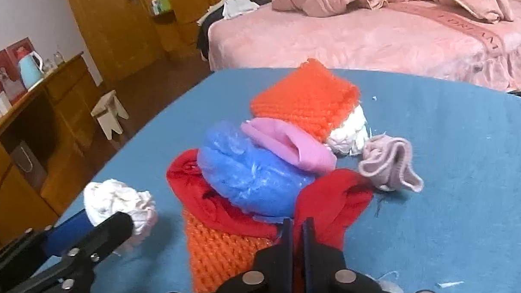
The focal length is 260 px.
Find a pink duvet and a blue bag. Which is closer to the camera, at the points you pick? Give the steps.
Pink duvet: pixel (424, 38), depth ≈ 58.0 cm
Blue bag: pixel (248, 174), depth ≈ 16.2 cm
Depths: 16.2 < 58.0
Closer to the camera: blue bag
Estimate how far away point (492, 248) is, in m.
0.14
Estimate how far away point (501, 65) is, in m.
0.61
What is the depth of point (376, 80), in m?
0.34
